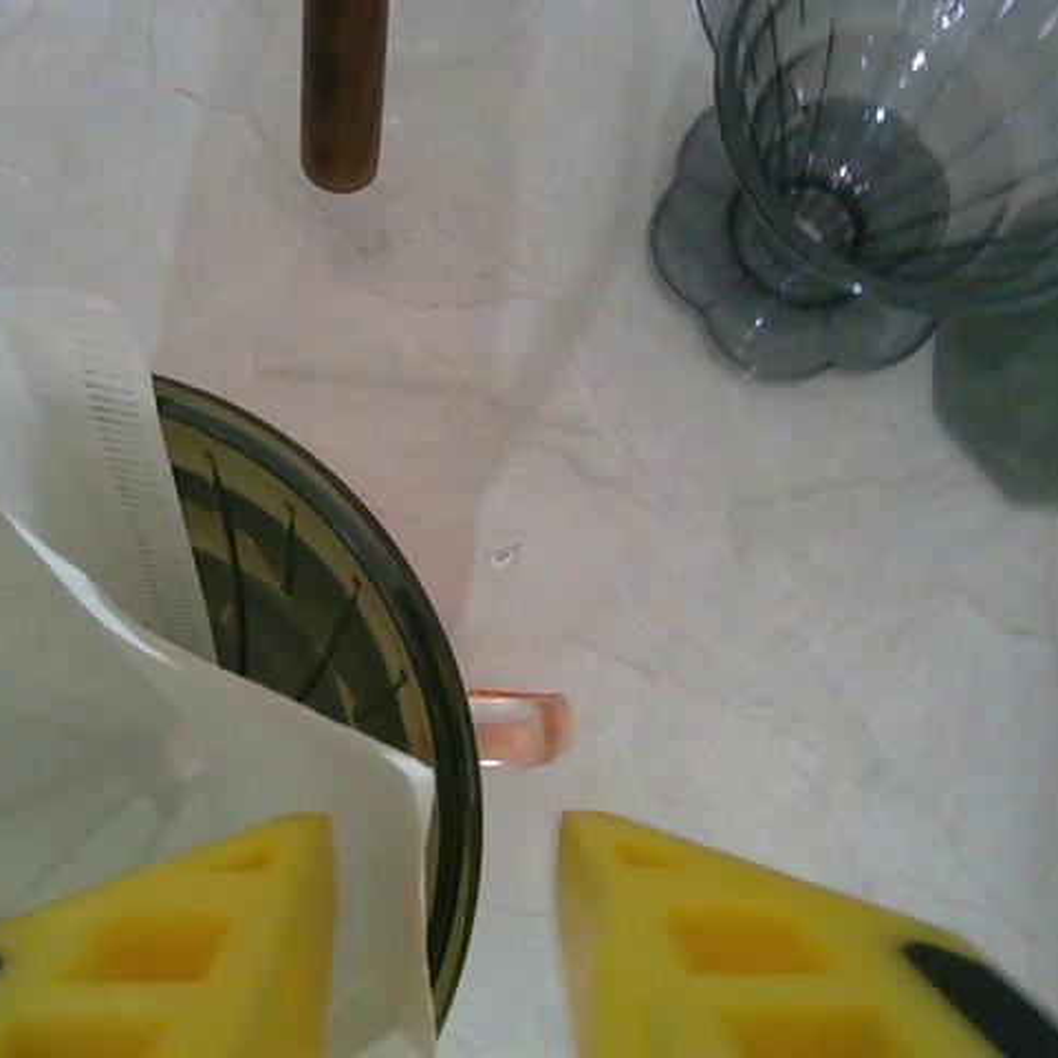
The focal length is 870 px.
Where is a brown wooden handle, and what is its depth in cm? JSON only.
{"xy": [342, 65], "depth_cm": 21.2}
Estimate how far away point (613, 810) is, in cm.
25.5
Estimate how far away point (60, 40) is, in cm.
28.0
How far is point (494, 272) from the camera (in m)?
0.273
